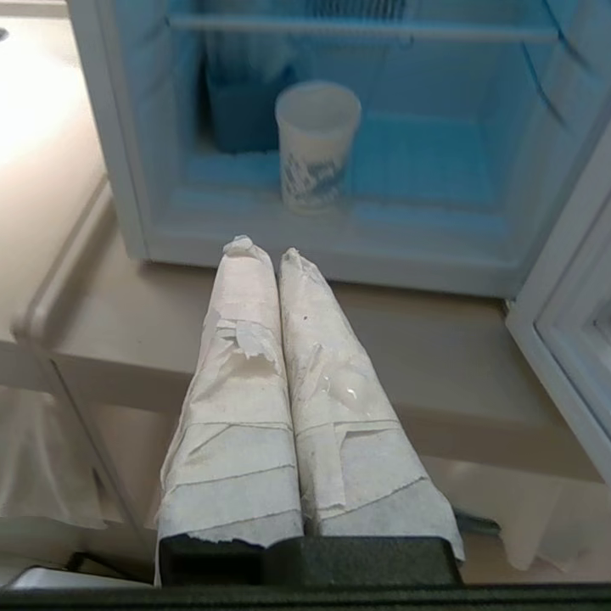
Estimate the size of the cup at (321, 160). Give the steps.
Physical span ≈ 11.0 cm
Endpoints: (315, 80), (325, 207)
Apparent span = √((325 − 315)² + (207 − 80)²) = 127 px
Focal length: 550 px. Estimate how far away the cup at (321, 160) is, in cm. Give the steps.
Depth = focal length × physical span ÷ apparent span = 550 × 11.0 ÷ 127 = 47.6 cm
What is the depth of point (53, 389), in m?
0.576
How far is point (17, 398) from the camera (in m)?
0.833
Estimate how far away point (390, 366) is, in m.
0.474
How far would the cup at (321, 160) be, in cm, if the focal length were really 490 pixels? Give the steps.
Depth = focal length × physical span ÷ apparent span = 490 × 11.0 ÷ 127 = 42.4 cm
